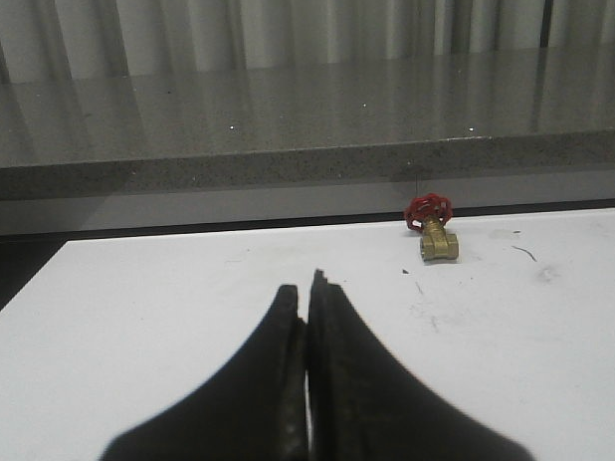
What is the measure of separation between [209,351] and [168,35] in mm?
980

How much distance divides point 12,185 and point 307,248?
13.86 inches

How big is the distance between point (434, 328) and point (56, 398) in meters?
0.288

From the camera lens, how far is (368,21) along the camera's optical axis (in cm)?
112.0

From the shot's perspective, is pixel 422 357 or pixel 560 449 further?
pixel 422 357

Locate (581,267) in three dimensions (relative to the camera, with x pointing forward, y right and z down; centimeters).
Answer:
(45.6, 25.4, 3.4)

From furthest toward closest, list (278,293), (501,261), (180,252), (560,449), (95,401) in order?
(180,252), (501,261), (95,401), (560,449), (278,293)

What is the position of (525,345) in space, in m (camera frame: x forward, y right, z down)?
(0.372, 0.164, 0.086)

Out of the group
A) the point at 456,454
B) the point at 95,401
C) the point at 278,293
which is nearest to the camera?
the point at 456,454

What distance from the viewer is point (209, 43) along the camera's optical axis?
3.731 ft

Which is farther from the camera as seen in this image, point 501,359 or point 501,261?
point 501,261

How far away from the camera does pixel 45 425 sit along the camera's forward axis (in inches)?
13.33

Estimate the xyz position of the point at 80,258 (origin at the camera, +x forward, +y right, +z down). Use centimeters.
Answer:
(54.9, -25.2, 3.0)

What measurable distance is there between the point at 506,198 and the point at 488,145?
0.238 ft

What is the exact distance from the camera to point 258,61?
1.148 metres

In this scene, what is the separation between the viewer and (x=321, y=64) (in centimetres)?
111.8

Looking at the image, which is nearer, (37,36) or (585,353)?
(585,353)

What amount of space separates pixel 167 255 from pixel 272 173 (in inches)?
5.77

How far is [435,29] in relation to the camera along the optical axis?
1.099 metres

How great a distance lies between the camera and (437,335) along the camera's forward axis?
38.9cm

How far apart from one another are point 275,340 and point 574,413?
29.7 centimetres

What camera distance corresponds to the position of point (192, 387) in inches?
14.16

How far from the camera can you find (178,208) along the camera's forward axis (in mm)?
583
